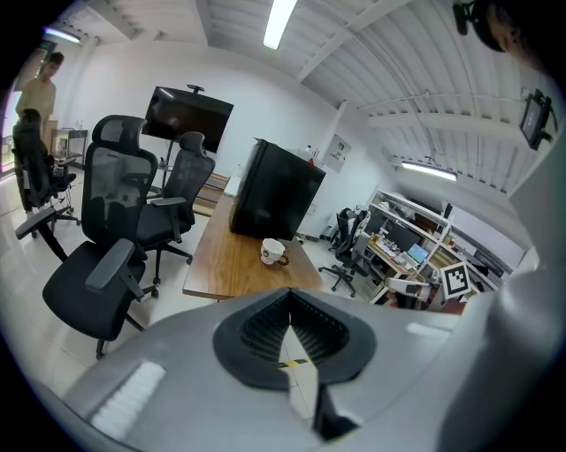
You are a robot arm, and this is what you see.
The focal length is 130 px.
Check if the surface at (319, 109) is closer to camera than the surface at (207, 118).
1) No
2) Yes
1
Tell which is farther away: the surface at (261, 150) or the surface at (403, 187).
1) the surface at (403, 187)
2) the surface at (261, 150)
1
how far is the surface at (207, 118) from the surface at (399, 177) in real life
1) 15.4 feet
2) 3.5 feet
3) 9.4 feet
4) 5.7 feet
1
